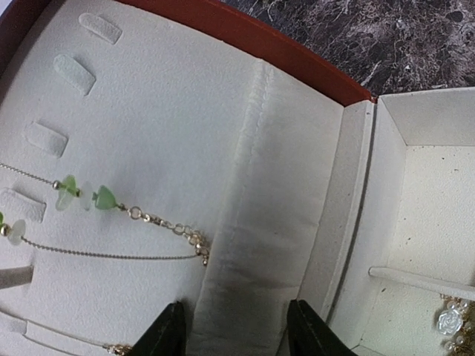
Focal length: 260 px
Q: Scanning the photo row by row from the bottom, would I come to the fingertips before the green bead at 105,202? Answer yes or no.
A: yes
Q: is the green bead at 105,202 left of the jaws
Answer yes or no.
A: yes
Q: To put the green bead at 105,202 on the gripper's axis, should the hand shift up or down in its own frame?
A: up
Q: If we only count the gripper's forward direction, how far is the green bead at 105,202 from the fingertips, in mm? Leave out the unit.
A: 5
